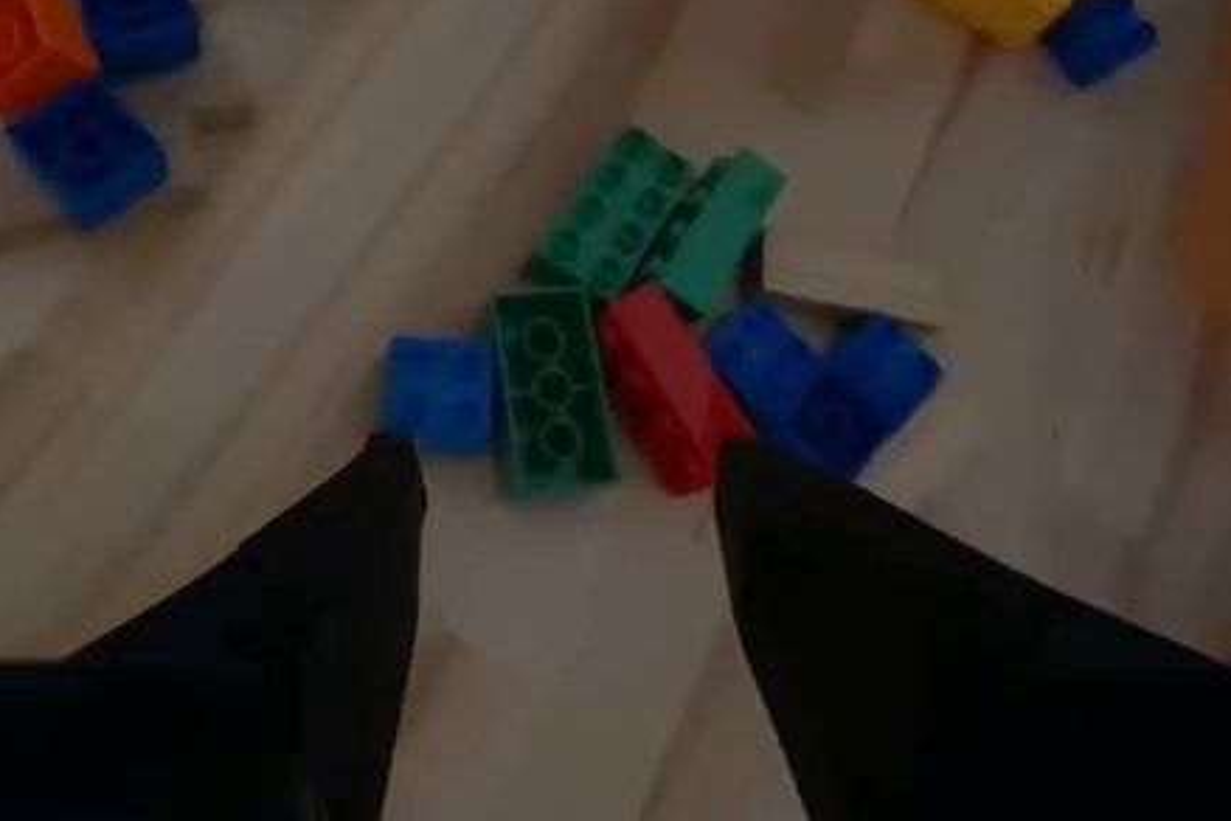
Someone behind the camera has a finger on the blue studded plastic brick at 88,150. Should I tell them to slide it left or right to reach the tan wooden block at 852,282?
=> right
Would a robot that believes the tan wooden block at 852,282 is further right than the blue studded plastic brick at 88,150 in this view be mistaken?
=> no
Calling sorted(objects, key=lambda o: o.y) on pixel coordinates with y pointing down, which is last, the tan wooden block at 852,282 or the blue studded plastic brick at 88,150?
=> the tan wooden block
